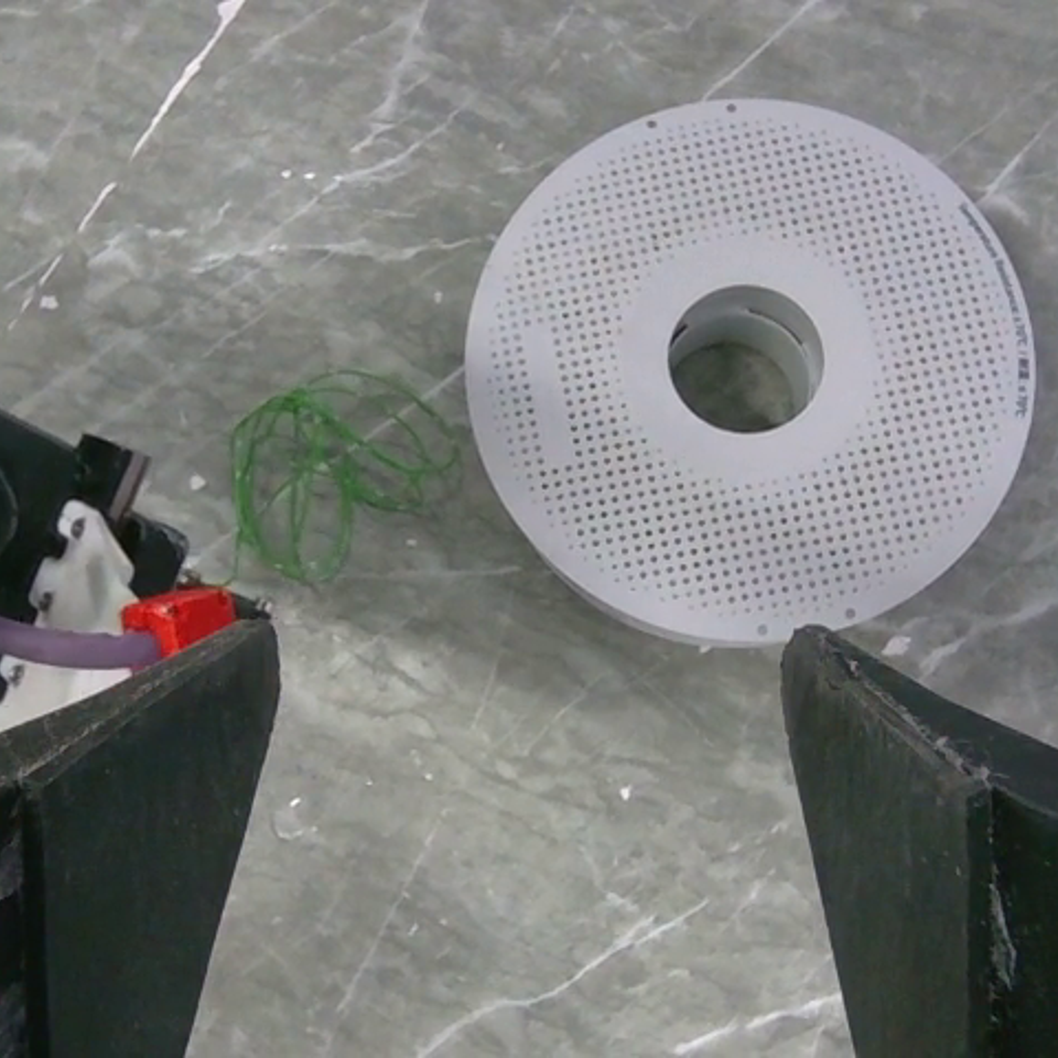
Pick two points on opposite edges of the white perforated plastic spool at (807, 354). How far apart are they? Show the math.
Actual size ≈ 19.8 cm
Opposite edges: (478, 439), (1022, 299)
Apparent size = √((1022 − 478)² + (439 − 299)²) = 562 px
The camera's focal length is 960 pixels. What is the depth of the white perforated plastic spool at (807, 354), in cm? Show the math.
Depth = focal length × actual size / apparent size = 960 × 19.8 / 562 = 33.8 cm
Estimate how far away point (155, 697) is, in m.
0.112
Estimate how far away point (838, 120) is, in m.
0.350
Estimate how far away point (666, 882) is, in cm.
37.6
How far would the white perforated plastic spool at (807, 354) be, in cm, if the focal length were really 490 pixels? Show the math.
Depth = focal length × actual size / apparent size = 490 × 19.8 / 562 = 17.3 cm
